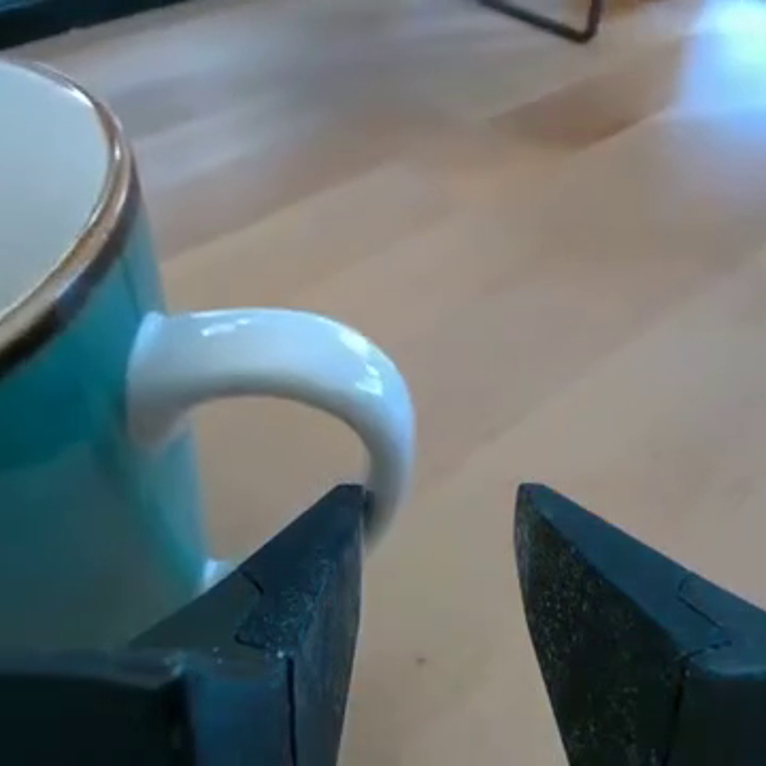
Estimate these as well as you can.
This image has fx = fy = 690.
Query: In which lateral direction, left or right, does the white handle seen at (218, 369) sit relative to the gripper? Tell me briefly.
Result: To line up with the white handle seen at (218, 369), the gripper must shift left.
